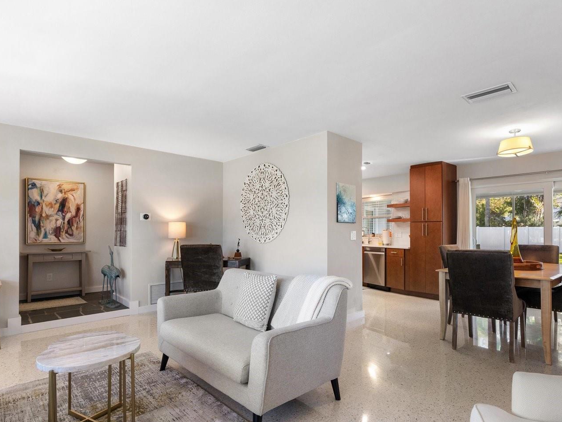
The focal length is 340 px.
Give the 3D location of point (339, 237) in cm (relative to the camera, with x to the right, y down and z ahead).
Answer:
(74, 33, 419)

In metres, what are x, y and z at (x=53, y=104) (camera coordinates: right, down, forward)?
(-2.15, -1.01, 3.33)

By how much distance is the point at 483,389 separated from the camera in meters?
2.43

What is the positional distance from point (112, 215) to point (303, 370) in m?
5.59

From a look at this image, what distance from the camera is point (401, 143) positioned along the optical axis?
177 inches

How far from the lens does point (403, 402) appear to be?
227 cm

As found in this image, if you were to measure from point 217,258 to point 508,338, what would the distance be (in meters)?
3.62

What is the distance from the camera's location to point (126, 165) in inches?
204

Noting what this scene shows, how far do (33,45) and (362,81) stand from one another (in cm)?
229

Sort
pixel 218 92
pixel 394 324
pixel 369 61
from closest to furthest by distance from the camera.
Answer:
pixel 369 61 < pixel 218 92 < pixel 394 324

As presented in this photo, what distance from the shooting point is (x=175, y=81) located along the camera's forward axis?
2.77 meters

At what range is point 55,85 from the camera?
2905 millimetres

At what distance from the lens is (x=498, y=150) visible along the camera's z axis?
13.9ft

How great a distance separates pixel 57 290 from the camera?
5.88 metres

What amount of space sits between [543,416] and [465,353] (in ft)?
6.96

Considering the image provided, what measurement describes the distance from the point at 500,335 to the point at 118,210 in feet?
18.8

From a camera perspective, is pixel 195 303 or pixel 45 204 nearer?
pixel 195 303

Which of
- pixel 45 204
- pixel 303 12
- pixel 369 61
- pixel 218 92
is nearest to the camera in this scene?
pixel 303 12

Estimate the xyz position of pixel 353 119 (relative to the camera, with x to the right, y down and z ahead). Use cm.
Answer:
(79, -98, 357)

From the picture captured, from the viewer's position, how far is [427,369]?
9.19 ft

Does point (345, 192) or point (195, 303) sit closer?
point (195, 303)

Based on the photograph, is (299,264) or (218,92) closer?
(218,92)

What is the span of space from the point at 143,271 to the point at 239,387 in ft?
11.4
